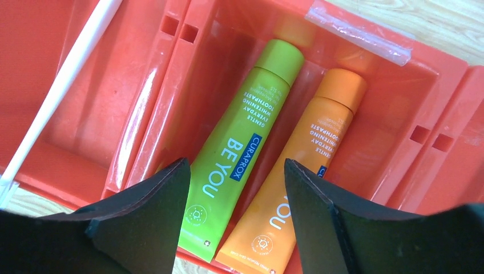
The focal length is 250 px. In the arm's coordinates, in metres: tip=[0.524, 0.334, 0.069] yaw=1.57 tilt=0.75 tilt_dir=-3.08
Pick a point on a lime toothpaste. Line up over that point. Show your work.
Lime toothpaste: pixel (245, 131)
Where the gripper would land: (229, 164)
Gap right in the picture ≈ 0.010 m
Gap up in the picture ≈ 0.020 m
Picture right, in the arm's axes = (cos(yaw), sin(yaw)) = (cos(1.57), sin(1.57)) = (0.001, 1.000)
Picture up, in the arm's axes = (-sin(yaw), cos(yaw)) = (-1.000, 0.001)
Move = gap right · picture right + gap up · picture up = 0.010 · (0.001, 1.000) + 0.020 · (-1.000, 0.001) = (-0.020, 0.010) m
Target = tip + move = (0.524, 0.334) + (-0.020, 0.010) = (0.504, 0.344) m
Distance to move = √((-0.020)² + 0.010²) = 0.022 m
Lined up already (within 0.02 m)? 0.022 ≥ 0.02, so no
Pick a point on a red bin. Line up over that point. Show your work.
Red bin: pixel (142, 103)
Where the gripper would land: (229, 164)
Gap right in the picture ≈ -0.037 m
Gap up in the picture ≈ 0.038 m
Picture right, in the arm's axes = (cos(yaw), sin(yaw)) = (cos(1.57), sin(1.57)) = (0.001, 1.000)
Picture up, in the arm's axes = (-sin(yaw), cos(yaw)) = (-1.000, 0.001)
Move = gap right · picture right + gap up · picture up = -0.037 · (0.001, 1.000) + 0.038 · (-1.000, 0.001) = (-0.038, -0.037) m
Target = tip + move = (0.524, 0.334) + (-0.038, -0.037) = (0.486, 0.297) m
Distance to move = √((-0.038)² + (-0.037)²) = 0.053 m
Lined up already (within 0.02 m)? 0.053 ≥ 0.02, so no
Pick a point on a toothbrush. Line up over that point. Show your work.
Toothbrush: pixel (63, 80)
Where the gripper would land: (229, 164)
Gap right in the picture ≈ -0.112 m
Gap up in the picture ≈ 0.054 m
Picture right, in the arm's axes = (cos(yaw), sin(yaw)) = (cos(1.57), sin(1.57)) = (0.001, 1.000)
Picture up, in the arm's axes = (-sin(yaw), cos(yaw)) = (-1.000, 0.001)
Move = gap right · picture right + gap up · picture up = -0.112 · (0.001, 1.000) + 0.054 · (-1.000, 0.001) = (-0.054, -0.112) m
Target = tip + move = (0.524, 0.334) + (-0.054, -0.112) = (0.470, 0.222) m
Distance to move = √((-0.054)² + (-0.112)²) = 0.124 m
Lined up already (within 0.02 m)? 0.124 ≥ 0.02, so no
